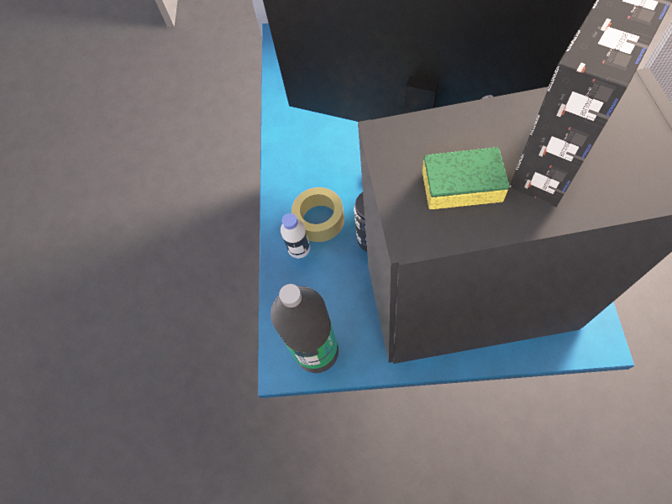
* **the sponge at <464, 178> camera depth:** 55.2 centimetres
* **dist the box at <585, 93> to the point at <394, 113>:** 61.7 centimetres
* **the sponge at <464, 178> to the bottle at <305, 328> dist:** 33.4 centimetres
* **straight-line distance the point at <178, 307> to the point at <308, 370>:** 111.5 centimetres
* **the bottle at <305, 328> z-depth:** 74.4 centimetres
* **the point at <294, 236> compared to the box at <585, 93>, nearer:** The box at <585, 93>
